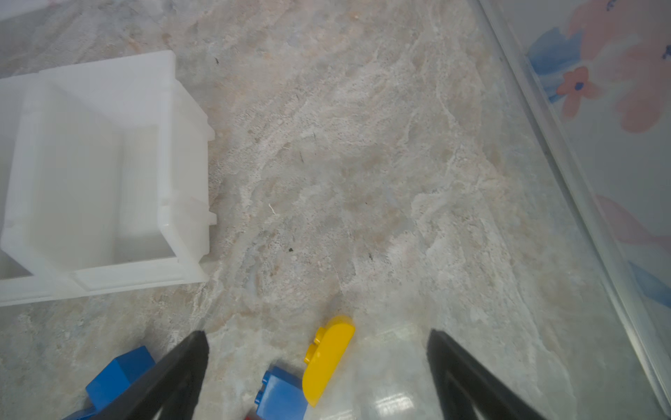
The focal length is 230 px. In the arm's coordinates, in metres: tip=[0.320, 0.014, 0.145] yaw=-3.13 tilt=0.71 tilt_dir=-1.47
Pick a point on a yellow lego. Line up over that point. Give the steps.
Yellow lego: pixel (332, 337)
Going straight down, the gripper lands at: (327, 302)
Gap right in the image ≈ 0.005 m
Gap up in the image ≈ -0.021 m
Image right, in the arm's axes = (cos(yaw), sin(yaw)) = (cos(-3.13), sin(-3.13)) = (-1.000, -0.012)
Image up, in the arm's axes = (-sin(yaw), cos(yaw)) = (0.012, -1.000)
Move = gap right * image right + gap up * image up = 0.005 * (-1.000, -0.012) + (-0.021) * (0.012, -1.000) = (-0.005, 0.021) m
Target = tip + move = (0.320, 0.014) + (-0.005, 0.021) = (0.315, 0.035) m
Length of the move = sqrt((-0.005)^2 + 0.021^2) = 0.022 m
Lined up before the move (within 0.02 m)? 0.022 >= 0.02, so no
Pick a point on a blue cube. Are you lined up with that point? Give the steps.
Blue cube: pixel (127, 368)
Going straight down, the gripper lands at: (327, 302)
Gap right in the image ≈ -0.171 m
Gap up in the image ≈ -0.047 m
Image right, in the arm's axes = (cos(yaw), sin(yaw)) = (cos(-3.13), sin(-3.13)) = (-1.000, -0.012)
Image up, in the arm's axes = (-sin(yaw), cos(yaw)) = (0.012, -1.000)
Move = gap right * image right + gap up * image up = -0.171 * (-1.000, -0.012) + (-0.047) * (0.012, -1.000) = (0.170, 0.049) m
Target = tip + move = (0.320, 0.014) + (0.170, 0.049) = (0.490, 0.063) m
Length of the move = sqrt(0.170^2 + 0.049^2) = 0.177 m
Lined up (within 0.02 m)? 0.177 >= 0.02, so no
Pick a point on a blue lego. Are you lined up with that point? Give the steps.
Blue lego: pixel (280, 400)
Going straight down, the gripper lands at: (327, 302)
Gap right in the image ≈ -0.040 m
Gap up in the image ≈ -0.072 m
Image right, in the arm's axes = (cos(yaw), sin(yaw)) = (cos(-3.13), sin(-3.13)) = (-1.000, -0.012)
Image up, in the arm's axes = (-sin(yaw), cos(yaw)) = (0.012, -1.000)
Move = gap right * image right + gap up * image up = -0.040 * (-1.000, -0.012) + (-0.072) * (0.012, -1.000) = (0.039, 0.072) m
Target = tip + move = (0.320, 0.014) + (0.039, 0.072) = (0.359, 0.086) m
Length of the move = sqrt(0.039^2 + 0.072^2) = 0.082 m
Lined up (within 0.02 m)? 0.082 >= 0.02, so no
